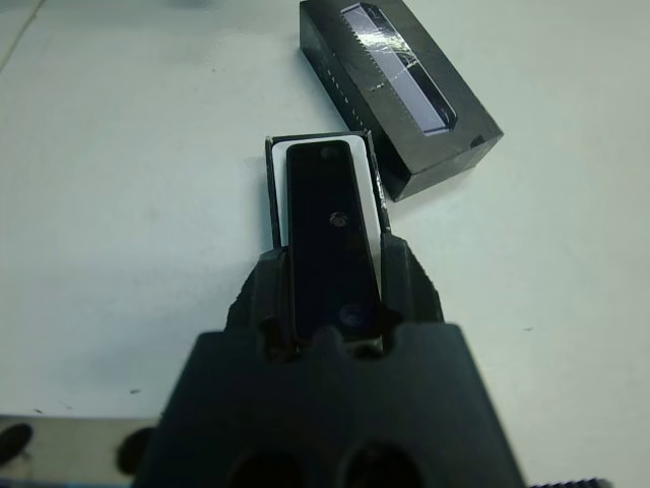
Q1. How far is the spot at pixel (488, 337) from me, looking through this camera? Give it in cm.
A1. 13.7 centimetres.

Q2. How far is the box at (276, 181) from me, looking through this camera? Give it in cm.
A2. 12.0 centimetres.

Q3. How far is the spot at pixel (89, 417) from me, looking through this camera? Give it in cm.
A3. 11.4 centimetres.

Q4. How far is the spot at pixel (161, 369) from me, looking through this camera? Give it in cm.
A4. 12.1 centimetres.

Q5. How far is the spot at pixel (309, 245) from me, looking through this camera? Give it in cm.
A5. 10.8 centimetres.

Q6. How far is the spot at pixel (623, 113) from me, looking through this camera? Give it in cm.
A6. 18.0 centimetres.

